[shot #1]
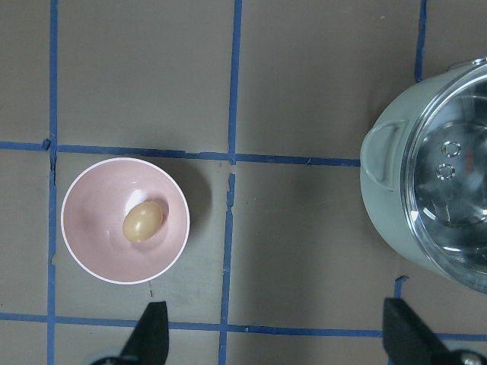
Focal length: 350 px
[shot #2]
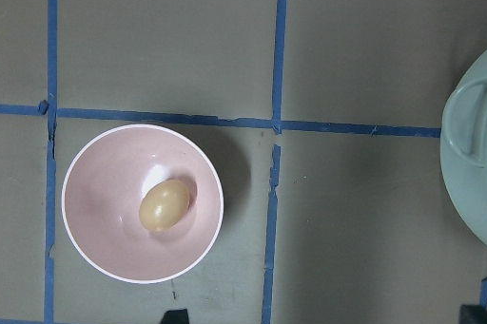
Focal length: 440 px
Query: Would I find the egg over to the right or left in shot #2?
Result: left
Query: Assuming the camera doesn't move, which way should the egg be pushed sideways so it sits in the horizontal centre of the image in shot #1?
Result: right
